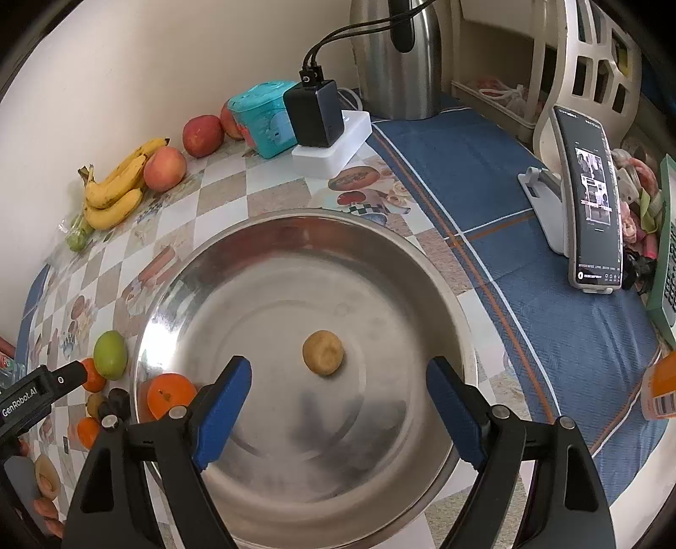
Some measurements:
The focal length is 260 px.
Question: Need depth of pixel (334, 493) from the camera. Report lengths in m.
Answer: Looks like 0.122m.

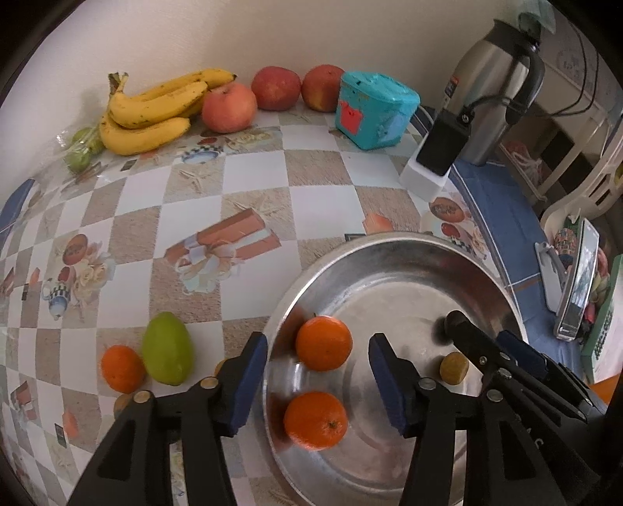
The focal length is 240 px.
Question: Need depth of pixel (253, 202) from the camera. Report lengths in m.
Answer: Looks like 0.213m.

